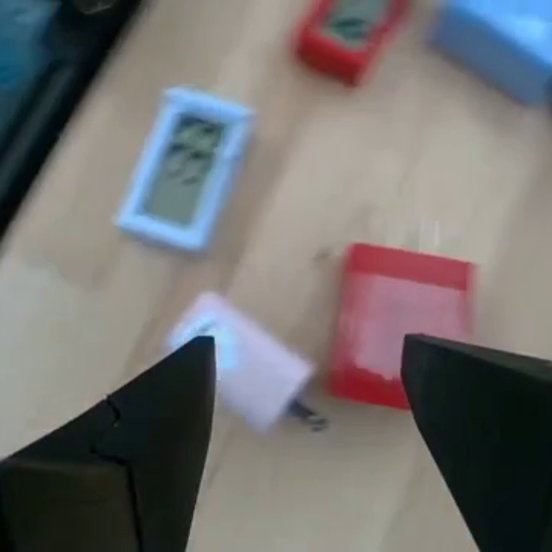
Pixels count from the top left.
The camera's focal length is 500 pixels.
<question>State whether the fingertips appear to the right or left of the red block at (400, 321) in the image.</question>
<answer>left</answer>
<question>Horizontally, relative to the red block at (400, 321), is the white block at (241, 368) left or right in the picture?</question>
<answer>left</answer>
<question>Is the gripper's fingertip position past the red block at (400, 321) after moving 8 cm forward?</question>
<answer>yes</answer>
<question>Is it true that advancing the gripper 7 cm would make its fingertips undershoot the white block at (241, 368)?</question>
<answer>no</answer>
